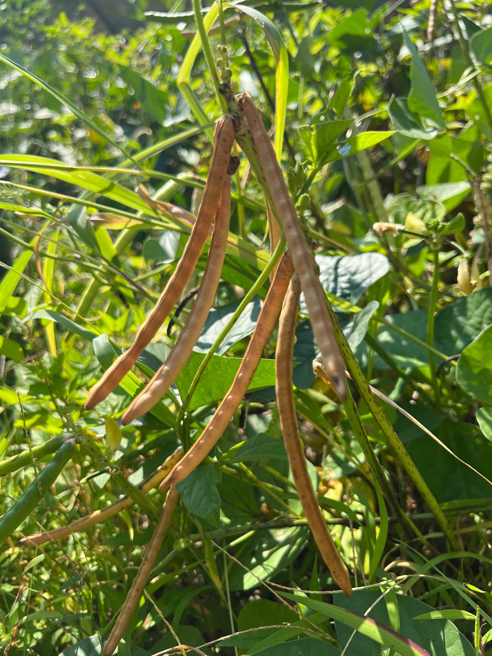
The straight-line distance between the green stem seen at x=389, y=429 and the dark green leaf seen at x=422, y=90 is 0.26 m.
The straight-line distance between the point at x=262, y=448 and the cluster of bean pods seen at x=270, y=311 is 0.14 m.
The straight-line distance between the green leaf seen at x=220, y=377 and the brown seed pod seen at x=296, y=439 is 0.13 m.
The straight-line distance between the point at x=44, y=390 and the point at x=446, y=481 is 0.30 m.
